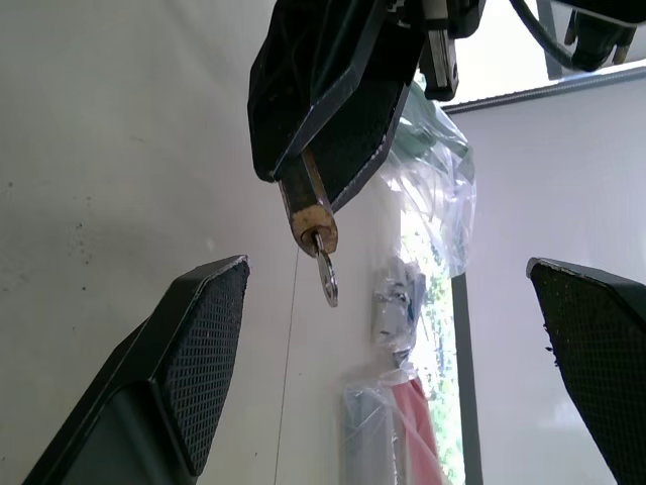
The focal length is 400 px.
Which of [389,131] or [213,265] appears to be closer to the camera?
[213,265]

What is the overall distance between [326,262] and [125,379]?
0.047m

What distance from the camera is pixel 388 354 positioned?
1.677 ft

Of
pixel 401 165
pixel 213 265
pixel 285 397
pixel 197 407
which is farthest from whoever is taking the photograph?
pixel 401 165

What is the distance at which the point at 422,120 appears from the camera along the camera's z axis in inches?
20.35

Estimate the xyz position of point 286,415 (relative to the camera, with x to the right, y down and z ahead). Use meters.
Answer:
(-0.021, 0.115, 0.263)

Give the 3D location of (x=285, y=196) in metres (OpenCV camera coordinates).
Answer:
(-0.008, -0.011, 0.095)

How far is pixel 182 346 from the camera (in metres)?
0.063

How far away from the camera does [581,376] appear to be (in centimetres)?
7.6

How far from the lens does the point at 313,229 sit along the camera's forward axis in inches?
3.55

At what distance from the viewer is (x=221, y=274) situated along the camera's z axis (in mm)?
82

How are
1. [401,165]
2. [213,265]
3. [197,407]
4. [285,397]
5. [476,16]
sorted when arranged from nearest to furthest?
[197,407] < [213,265] < [476,16] < [285,397] < [401,165]

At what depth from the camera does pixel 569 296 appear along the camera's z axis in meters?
0.081

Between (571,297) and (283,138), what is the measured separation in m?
0.070

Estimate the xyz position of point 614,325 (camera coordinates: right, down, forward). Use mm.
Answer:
(51, 14, 68)

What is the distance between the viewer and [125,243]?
0.158m

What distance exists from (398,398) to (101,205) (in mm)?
316

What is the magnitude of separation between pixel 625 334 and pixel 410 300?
426 mm

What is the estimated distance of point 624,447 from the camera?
70mm

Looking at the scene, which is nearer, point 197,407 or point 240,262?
point 197,407

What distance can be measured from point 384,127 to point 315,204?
54 millimetres

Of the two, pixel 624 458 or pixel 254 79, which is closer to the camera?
pixel 624 458
